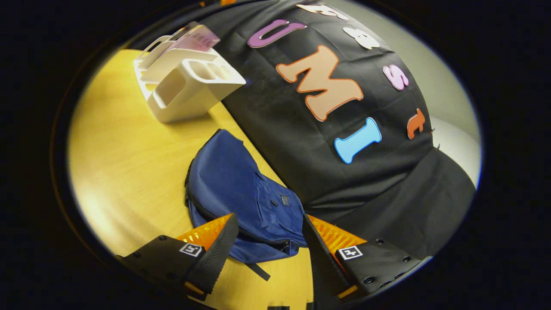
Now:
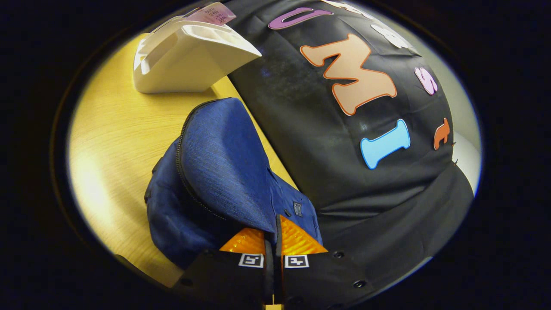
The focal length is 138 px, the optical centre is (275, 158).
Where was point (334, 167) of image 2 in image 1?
[315, 165]
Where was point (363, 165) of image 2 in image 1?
[340, 161]
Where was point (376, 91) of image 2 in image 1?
[343, 97]
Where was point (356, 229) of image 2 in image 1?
[346, 218]
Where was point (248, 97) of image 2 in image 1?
[237, 114]
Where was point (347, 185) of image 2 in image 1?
[329, 179]
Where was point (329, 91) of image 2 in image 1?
[303, 103]
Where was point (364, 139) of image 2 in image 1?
[337, 139]
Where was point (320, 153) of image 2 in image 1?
[301, 155]
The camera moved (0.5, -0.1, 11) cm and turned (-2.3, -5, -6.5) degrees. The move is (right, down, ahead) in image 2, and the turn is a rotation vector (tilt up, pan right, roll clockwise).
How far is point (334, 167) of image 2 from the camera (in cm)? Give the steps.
Same point in image 1: (315, 165)
Lens distortion: small
Corrected for the turn = (315, 165) rotated by (2.3, 5, 6.5) degrees = (328, 165)
Disparity in x = 328 - 334 = -6 px, too small to triangulate
Depth by eye: about 54.2 cm
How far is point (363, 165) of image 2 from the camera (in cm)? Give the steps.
Same point in image 1: (340, 161)
Lens distortion: too large to triangulate
Depth by eye: about 51.2 cm
